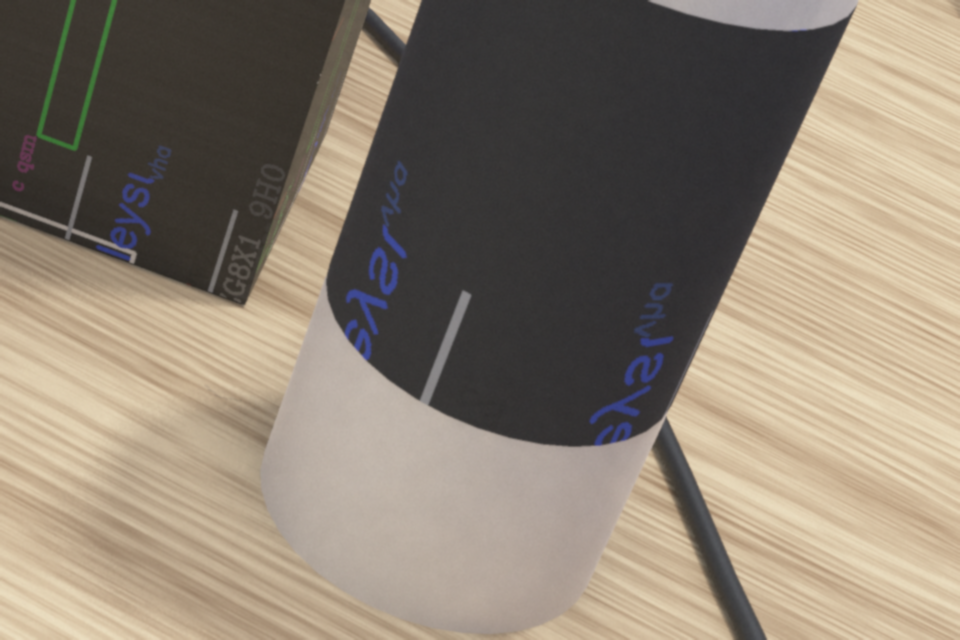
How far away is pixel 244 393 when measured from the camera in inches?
16.09

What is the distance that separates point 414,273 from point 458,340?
1.2 cm

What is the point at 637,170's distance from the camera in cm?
32.7

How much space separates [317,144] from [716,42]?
169 mm

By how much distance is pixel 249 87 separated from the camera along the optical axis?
40.7cm

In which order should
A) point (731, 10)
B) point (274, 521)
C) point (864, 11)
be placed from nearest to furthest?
point (731, 10) < point (274, 521) < point (864, 11)

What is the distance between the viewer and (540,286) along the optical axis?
0.338 m

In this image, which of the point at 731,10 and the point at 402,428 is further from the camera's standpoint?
the point at 402,428

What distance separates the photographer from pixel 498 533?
14.31 inches

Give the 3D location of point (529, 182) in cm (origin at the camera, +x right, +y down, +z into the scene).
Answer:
(0.7, -2.0, 33.0)

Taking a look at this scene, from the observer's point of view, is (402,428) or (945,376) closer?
(402,428)

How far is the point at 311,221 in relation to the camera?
463 mm

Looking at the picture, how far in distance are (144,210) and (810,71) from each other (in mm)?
143

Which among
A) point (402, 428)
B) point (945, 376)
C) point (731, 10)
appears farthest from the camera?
point (945, 376)

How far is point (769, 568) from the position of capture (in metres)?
0.417

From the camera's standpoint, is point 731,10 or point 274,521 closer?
point 731,10

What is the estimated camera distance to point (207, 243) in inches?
16.70

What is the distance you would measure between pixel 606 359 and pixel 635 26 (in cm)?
5.6

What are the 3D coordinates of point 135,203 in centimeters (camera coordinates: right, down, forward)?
(-6.3, -2.1, 42.2)

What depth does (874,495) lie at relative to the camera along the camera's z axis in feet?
1.468

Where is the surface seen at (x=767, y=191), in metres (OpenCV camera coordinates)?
(0.043, -0.019, 0.347)

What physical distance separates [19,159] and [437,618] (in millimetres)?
119
